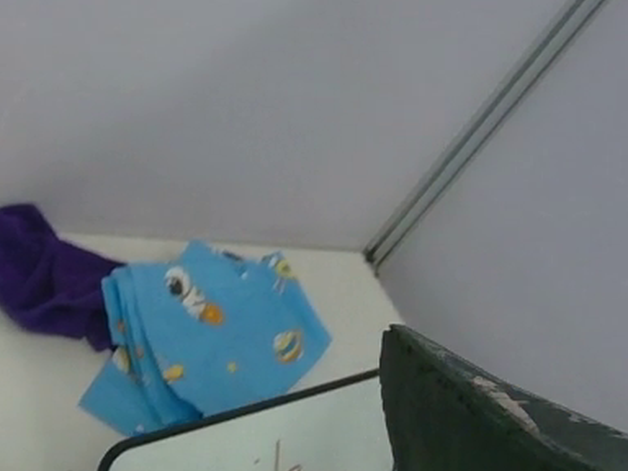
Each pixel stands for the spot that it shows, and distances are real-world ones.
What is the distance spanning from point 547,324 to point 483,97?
305 mm

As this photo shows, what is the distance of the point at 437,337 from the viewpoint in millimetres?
1064

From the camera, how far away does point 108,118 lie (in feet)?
2.37

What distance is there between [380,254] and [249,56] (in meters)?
0.47

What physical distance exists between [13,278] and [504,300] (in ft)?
2.08

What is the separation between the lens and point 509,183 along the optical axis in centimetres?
99.7

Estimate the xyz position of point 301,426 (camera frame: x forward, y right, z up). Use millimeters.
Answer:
(525, -11, -141)

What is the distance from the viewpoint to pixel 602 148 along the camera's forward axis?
2.981 feet

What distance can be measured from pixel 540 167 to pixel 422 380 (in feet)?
2.90

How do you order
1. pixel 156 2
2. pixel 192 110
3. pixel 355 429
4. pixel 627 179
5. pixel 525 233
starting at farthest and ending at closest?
pixel 525 233, pixel 627 179, pixel 192 110, pixel 156 2, pixel 355 429

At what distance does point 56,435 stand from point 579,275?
64.2 centimetres

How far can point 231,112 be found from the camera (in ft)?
2.62

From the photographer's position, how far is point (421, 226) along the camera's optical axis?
1099mm

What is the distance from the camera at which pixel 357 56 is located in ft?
2.72

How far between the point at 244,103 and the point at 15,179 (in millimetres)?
267

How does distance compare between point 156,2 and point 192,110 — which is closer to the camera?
point 156,2

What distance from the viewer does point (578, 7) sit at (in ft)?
3.04

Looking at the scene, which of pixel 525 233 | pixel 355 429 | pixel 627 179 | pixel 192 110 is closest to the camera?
pixel 355 429

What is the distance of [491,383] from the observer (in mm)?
114

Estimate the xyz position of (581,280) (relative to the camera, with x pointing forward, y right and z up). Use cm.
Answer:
(91.8, 31.3, -5.5)

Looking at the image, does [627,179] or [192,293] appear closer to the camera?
[192,293]

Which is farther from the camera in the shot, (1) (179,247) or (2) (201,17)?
(1) (179,247)

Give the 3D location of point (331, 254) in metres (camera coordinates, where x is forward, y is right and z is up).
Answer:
(1.052, 0.020, -0.028)
